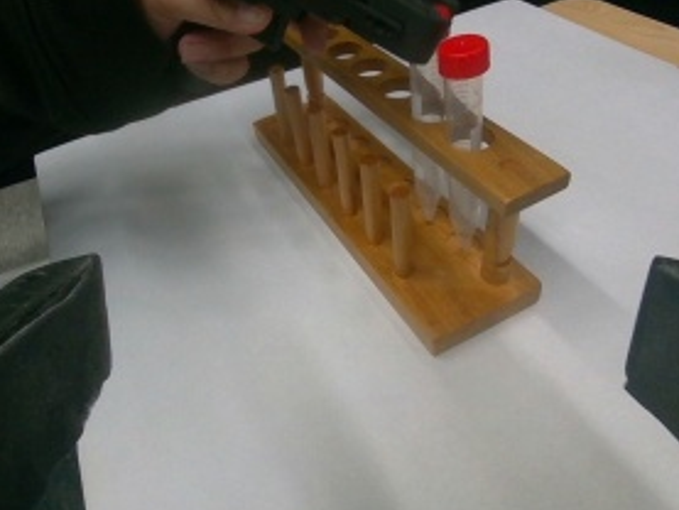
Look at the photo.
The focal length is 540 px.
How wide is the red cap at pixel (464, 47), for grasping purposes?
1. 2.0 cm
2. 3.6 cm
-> 1
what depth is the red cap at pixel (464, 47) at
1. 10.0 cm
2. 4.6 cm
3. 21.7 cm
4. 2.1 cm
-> 3
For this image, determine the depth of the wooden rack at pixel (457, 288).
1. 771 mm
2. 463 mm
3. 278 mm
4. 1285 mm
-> 3
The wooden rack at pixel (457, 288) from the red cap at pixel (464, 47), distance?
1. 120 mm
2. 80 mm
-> 1
